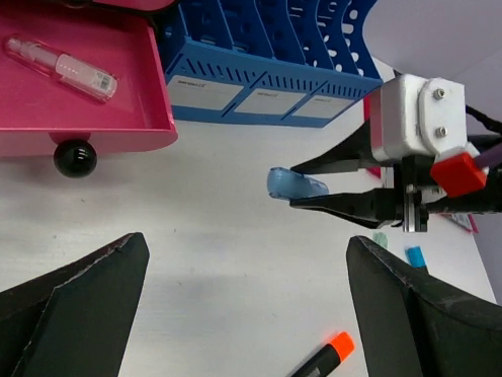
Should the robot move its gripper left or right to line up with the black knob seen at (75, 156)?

left

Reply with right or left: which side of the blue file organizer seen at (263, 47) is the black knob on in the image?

left

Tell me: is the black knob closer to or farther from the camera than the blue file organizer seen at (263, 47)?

closer

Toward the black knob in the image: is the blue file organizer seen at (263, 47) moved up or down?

down

